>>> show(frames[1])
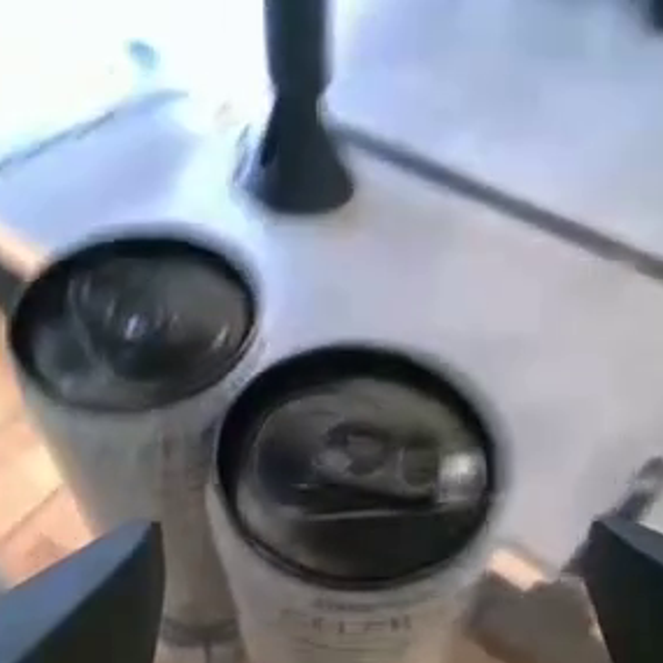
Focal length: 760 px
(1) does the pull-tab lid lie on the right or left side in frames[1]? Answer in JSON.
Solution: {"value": "left"}
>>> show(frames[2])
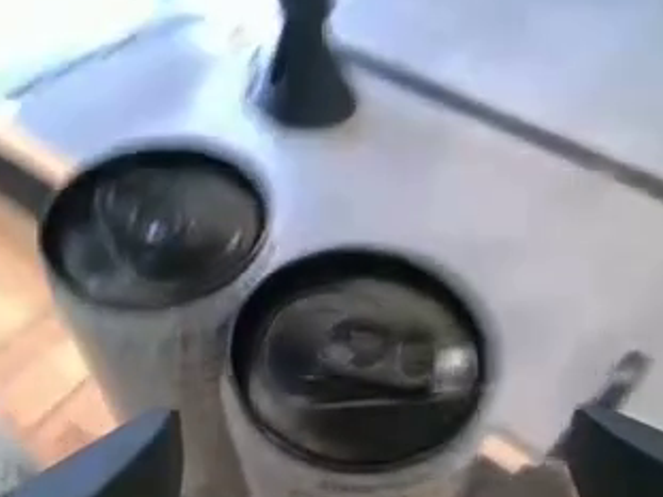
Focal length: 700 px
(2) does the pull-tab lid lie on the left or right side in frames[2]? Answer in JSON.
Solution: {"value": "left"}
